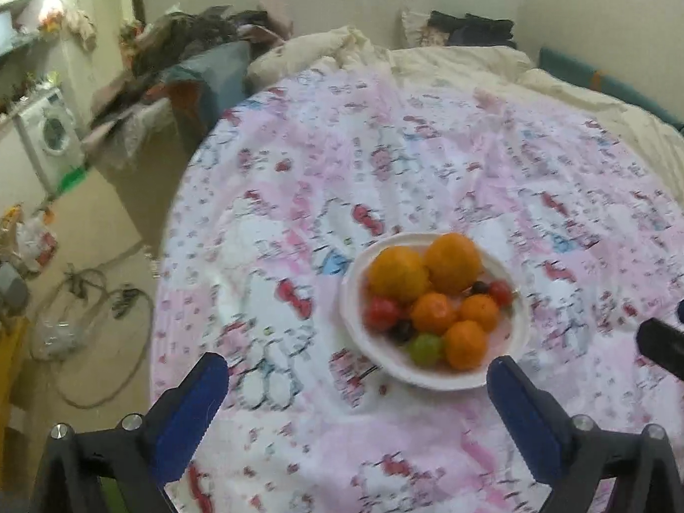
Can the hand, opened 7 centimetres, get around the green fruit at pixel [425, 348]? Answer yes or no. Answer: Yes.
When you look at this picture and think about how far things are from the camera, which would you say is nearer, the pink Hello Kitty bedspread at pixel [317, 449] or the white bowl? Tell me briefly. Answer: The pink Hello Kitty bedspread sits closer.
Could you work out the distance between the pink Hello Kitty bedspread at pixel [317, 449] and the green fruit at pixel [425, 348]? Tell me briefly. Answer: About 12.5 centimetres apart.
